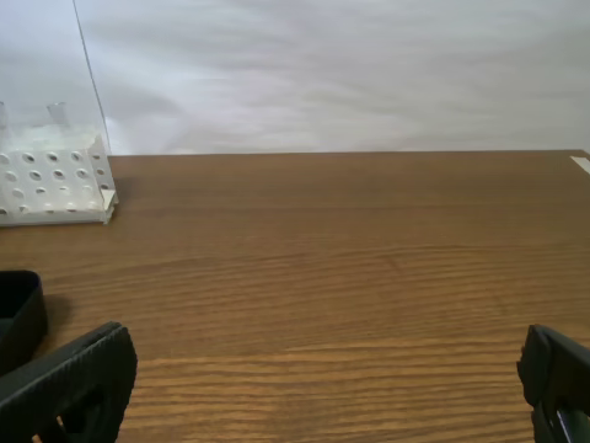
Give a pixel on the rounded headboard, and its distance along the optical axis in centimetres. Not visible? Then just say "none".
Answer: none
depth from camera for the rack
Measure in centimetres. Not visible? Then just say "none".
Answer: about 42.7 centimetres
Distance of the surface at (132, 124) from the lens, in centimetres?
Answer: about 59.3 centimetres
